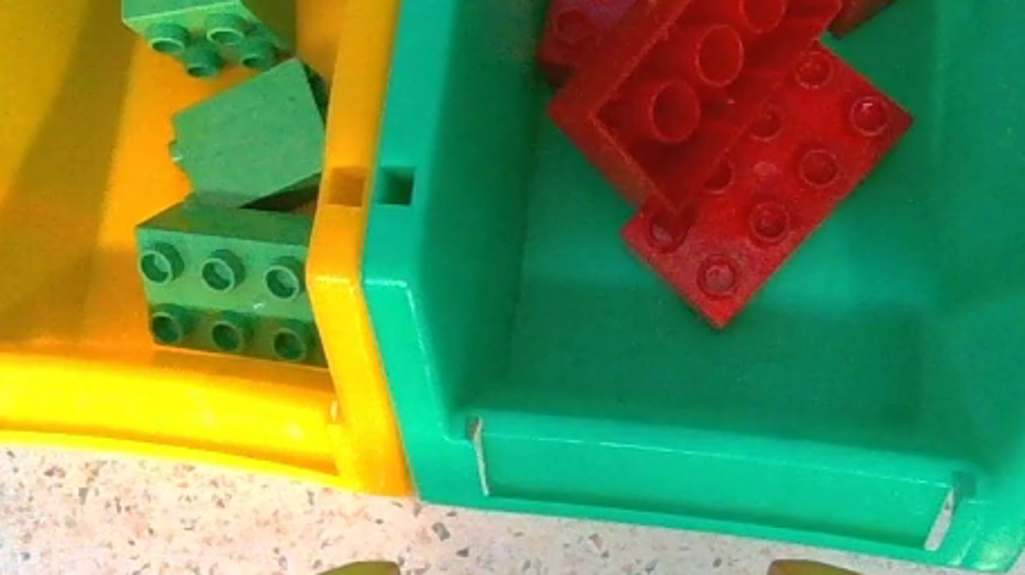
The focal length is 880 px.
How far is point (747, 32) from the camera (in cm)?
18.9
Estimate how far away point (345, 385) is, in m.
0.166
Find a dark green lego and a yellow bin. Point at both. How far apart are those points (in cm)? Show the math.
Dark green lego: pixel (248, 142), depth ≈ 22.2 cm
Yellow bin: pixel (10, 115), depth ≈ 21.1 cm
Gap in the image plane ≈ 5.4 cm
Depth gap = 22.2 − 21.1 = 1.1 cm
Straight-line distance = √(gap in the image plane² + depth gap²) = √(5.4² + 1.1²) = 5.5 cm
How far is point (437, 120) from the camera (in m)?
0.150
